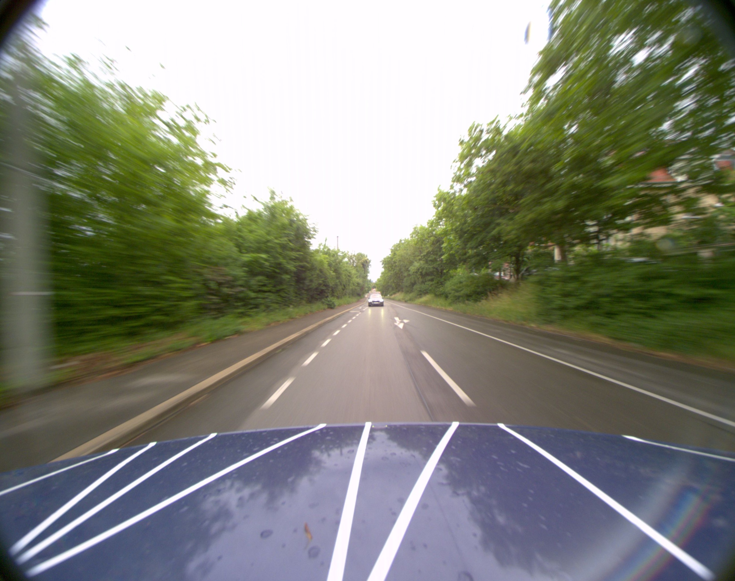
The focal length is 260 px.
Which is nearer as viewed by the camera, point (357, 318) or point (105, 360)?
point (105, 360)

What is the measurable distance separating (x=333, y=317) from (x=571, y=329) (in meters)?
11.9

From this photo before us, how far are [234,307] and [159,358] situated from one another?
4064 millimetres

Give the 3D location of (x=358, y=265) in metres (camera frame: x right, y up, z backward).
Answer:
(-2.53, 6.61, -61.13)

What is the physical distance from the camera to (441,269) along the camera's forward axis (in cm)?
3085

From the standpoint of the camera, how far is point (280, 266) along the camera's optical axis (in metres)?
13.5

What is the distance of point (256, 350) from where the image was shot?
6966 millimetres

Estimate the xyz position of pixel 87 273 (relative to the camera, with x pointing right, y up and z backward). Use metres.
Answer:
(-5.68, 0.40, -5.21)

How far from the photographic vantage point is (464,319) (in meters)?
15.7

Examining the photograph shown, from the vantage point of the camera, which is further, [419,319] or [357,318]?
[357,318]

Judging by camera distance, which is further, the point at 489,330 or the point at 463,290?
the point at 463,290

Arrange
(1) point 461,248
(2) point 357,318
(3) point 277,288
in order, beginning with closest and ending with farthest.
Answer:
(3) point 277,288
(2) point 357,318
(1) point 461,248

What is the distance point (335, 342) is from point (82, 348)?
18.7 ft

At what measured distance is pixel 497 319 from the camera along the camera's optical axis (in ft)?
47.5

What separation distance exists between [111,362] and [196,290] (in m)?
3.15

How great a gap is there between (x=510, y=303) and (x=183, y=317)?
15135 mm

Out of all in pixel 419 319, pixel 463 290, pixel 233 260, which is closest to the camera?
pixel 233 260

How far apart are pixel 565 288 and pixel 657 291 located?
275 centimetres

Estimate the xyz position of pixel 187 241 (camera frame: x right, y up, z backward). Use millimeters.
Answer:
(-5294, 1502, -7548)

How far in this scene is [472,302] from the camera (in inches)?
798

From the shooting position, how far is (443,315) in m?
18.8

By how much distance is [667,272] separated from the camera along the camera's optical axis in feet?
25.4

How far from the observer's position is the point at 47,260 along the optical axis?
4047mm
